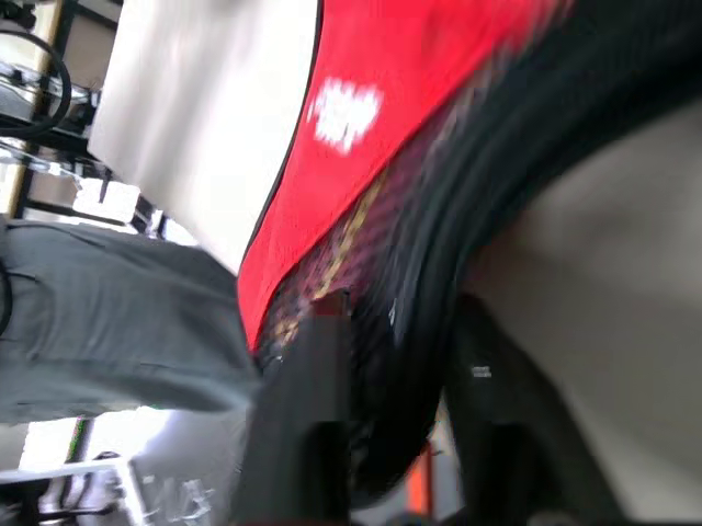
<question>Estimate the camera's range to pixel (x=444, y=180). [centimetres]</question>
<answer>8 centimetres</answer>
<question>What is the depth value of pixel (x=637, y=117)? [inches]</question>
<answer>3 inches</answer>
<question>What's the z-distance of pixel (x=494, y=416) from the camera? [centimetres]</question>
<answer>6 centimetres</answer>
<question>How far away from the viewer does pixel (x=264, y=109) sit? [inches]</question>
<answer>10 inches</answer>
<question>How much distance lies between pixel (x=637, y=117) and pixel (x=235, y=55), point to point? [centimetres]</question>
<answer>26 centimetres</answer>
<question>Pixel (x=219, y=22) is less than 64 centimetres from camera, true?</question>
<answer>Yes</answer>
